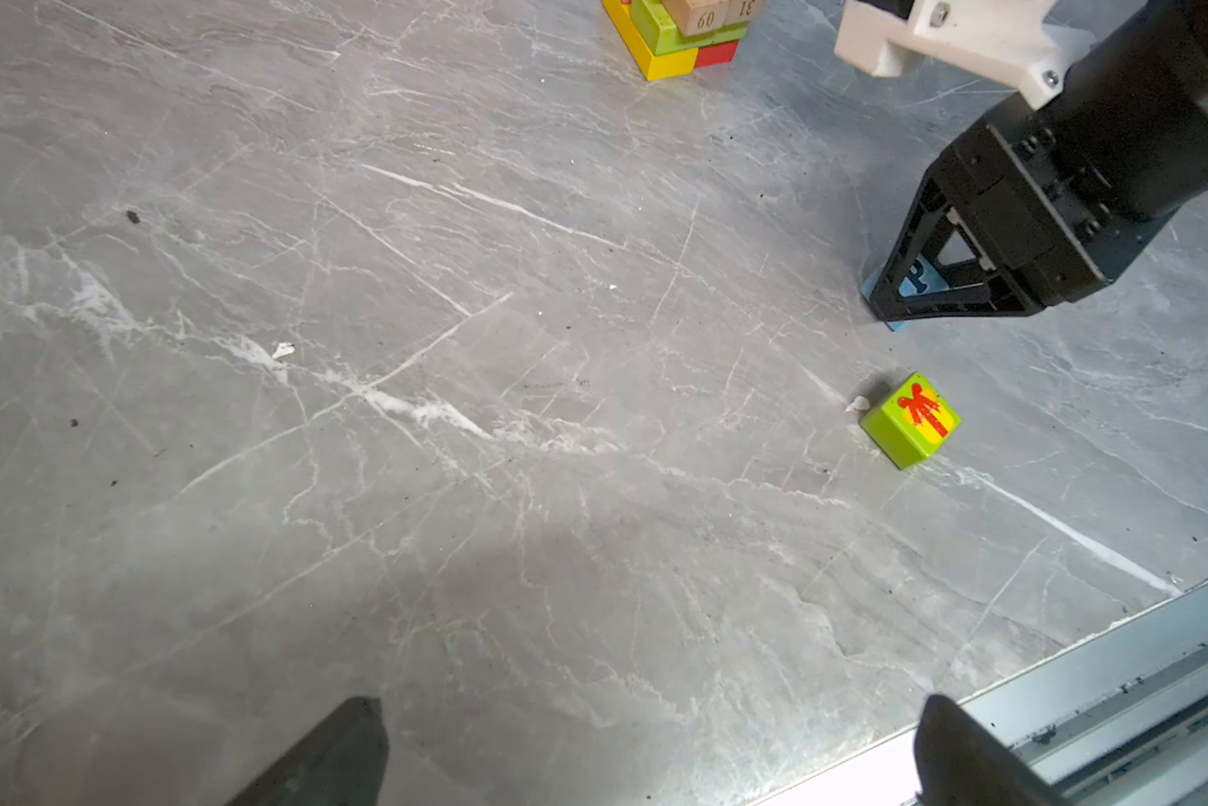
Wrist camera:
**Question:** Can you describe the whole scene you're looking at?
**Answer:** A black robotic gripper with a white bracket is at a light blue block on a grey, marble-patterned surface. A green block with a red and yellow picture sits nearby, and a stack of coloured and wooden blocks is at the top edge of the view. Two dark, blurry gripper fingers show at the bottom, and a metal rail runs along the lower right.

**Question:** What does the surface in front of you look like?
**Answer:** Grey marble with white veins

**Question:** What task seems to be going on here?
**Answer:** Picking up and stacking toy blocks

**Question:** Set the gripper width for the green cube at (888, 434): how wide is it? (Unit: centimetres)
**Answer:** ~3.4 cm.

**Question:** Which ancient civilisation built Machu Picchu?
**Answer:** The Inca

